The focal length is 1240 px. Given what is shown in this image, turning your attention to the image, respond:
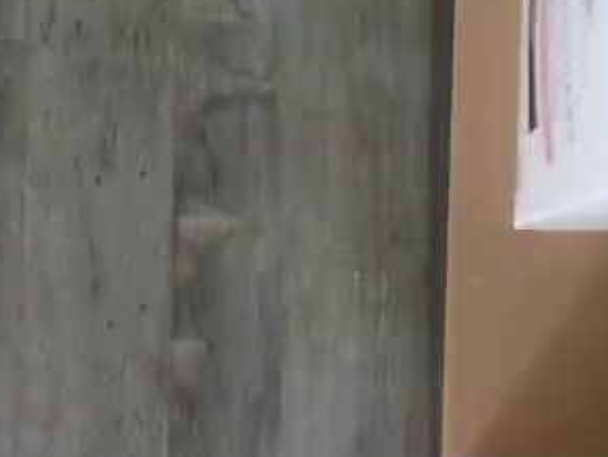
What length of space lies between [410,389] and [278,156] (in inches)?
3.85

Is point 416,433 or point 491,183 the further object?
point 416,433

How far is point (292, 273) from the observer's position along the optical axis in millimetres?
453

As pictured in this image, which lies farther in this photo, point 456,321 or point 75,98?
point 75,98

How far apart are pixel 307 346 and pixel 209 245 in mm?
51

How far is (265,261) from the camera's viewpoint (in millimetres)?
453

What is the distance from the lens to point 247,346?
45.1cm

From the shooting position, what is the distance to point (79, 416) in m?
0.448

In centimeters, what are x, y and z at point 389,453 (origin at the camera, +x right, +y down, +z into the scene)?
(3.1, 8.2, 45.0)

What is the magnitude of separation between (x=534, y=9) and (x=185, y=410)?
19.4cm

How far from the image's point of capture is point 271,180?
0.455 m

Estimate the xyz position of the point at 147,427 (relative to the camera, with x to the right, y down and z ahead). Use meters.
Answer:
(-0.056, 0.072, 0.448)

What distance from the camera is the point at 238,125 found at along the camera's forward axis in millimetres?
456

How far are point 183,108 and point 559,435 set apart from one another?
17.9 centimetres

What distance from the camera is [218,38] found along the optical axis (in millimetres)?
458

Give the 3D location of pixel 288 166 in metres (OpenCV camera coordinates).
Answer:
(-0.006, -0.023, 0.456)

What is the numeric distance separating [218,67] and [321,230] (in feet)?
0.233

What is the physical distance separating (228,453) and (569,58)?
21.3 cm

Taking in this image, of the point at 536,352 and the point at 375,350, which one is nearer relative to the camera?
the point at 536,352

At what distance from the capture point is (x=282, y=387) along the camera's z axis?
1.479ft

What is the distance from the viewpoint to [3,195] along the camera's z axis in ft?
1.482
